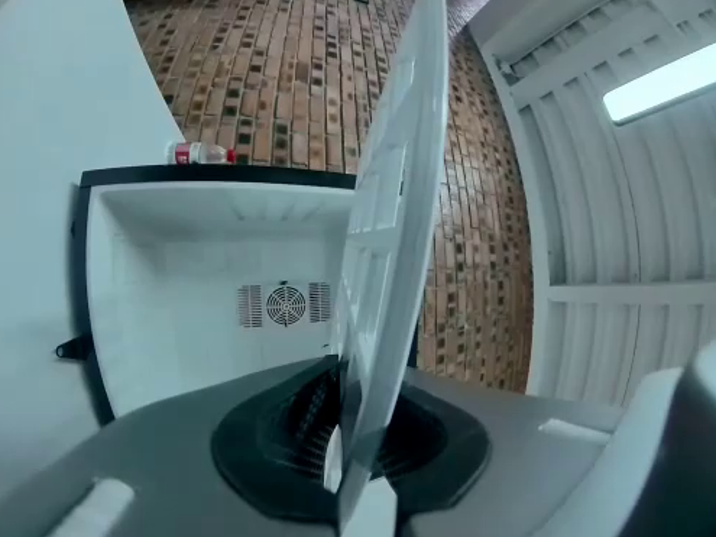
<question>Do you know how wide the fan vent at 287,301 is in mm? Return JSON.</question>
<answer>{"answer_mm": 77}</answer>
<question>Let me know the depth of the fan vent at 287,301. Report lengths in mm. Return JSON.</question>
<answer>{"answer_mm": 433}</answer>
